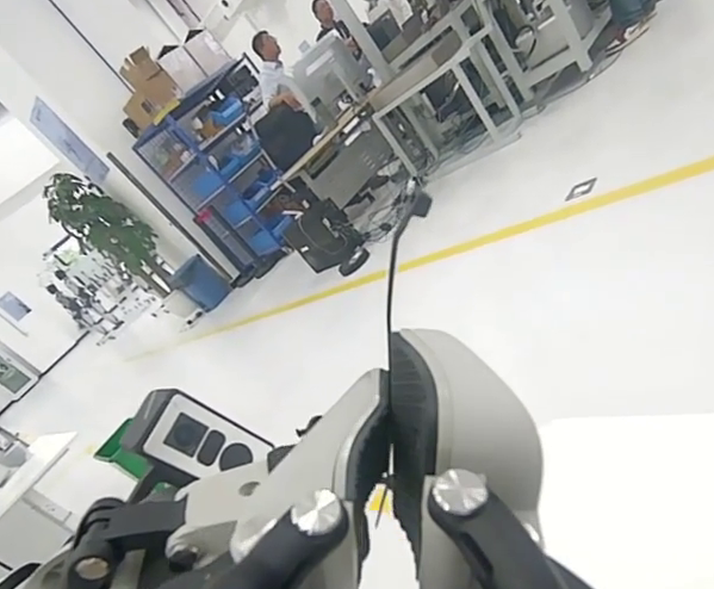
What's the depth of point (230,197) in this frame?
507 cm
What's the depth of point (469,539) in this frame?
8 cm
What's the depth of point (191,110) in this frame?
494 cm
